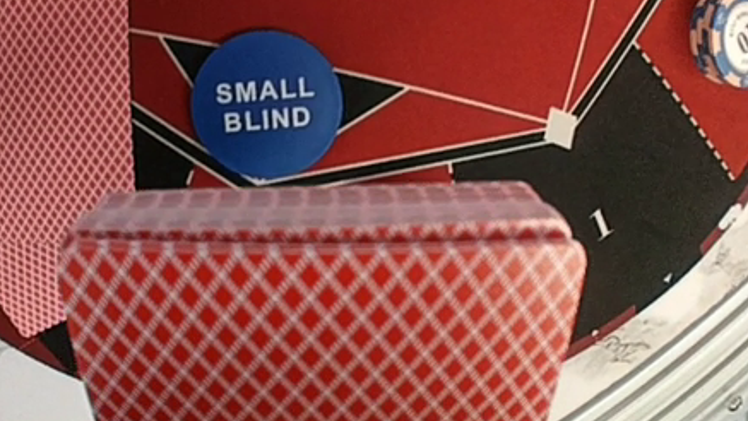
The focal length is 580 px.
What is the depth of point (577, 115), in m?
0.198
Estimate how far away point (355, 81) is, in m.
0.188
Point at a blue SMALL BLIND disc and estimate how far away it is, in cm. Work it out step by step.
Pixel: (266, 103)
Endpoints: (190, 106), (343, 106)
Size in pixels = 343 - 190 = 153 px
True size: about 4.9 cm
Depth = focal length * true size / size in pixels = 580 * 4.9 / 153 = 18.6 cm
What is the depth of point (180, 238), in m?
0.062
